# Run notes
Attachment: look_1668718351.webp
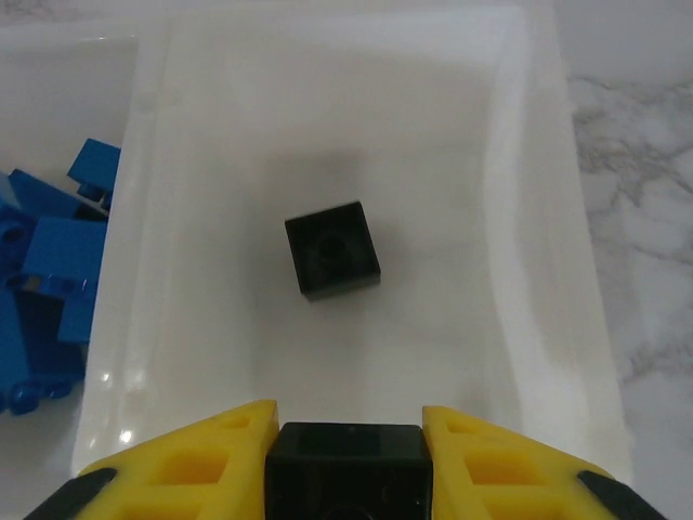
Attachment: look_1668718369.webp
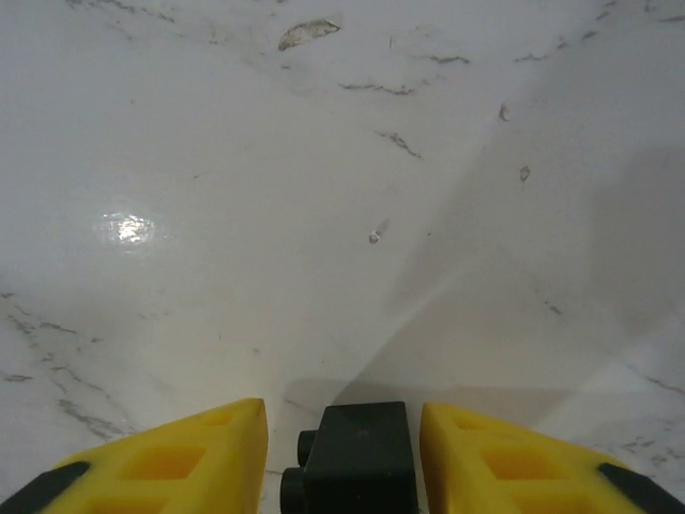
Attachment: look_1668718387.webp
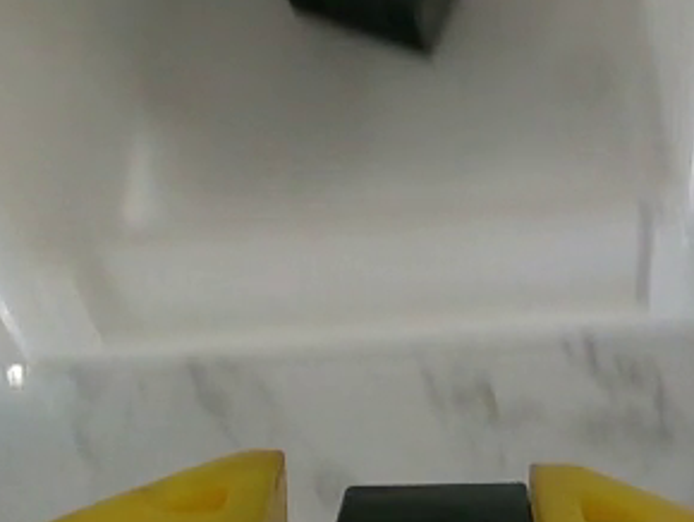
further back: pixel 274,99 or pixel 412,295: Pixel 274,99
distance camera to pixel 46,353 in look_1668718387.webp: 0.177 metres
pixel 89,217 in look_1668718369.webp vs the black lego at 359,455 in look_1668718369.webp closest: The black lego at 359,455 in look_1668718369.webp
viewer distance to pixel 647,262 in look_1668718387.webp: 0.154 metres
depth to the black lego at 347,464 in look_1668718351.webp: 0.071 metres
